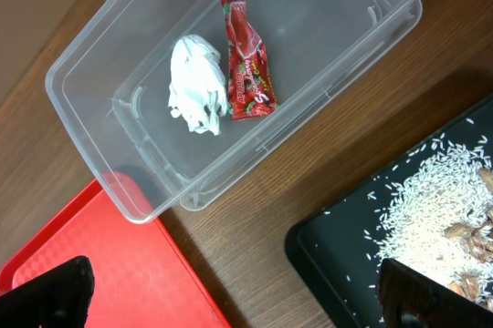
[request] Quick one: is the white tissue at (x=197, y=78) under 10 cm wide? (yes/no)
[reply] yes
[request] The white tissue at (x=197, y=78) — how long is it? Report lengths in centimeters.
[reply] Looks like 10.1 cm.
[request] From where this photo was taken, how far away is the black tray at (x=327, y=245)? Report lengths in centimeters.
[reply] Maybe 30.5 cm.
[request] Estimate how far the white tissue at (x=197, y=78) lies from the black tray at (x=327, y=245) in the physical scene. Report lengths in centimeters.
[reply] Around 22.2 cm.
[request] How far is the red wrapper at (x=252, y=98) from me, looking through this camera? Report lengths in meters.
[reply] Roughly 0.311 m from the viewpoint.
